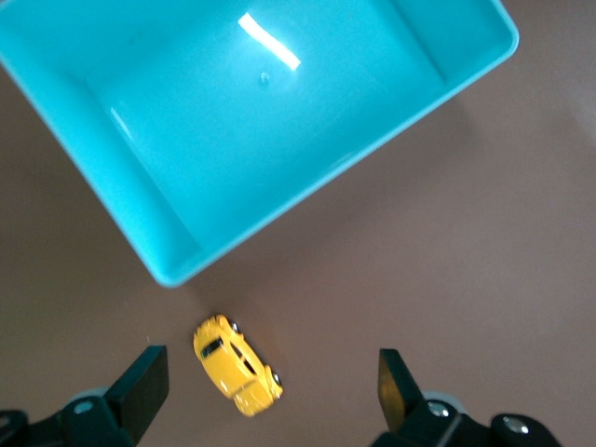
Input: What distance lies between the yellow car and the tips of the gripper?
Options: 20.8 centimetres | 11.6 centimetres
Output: 20.8 centimetres
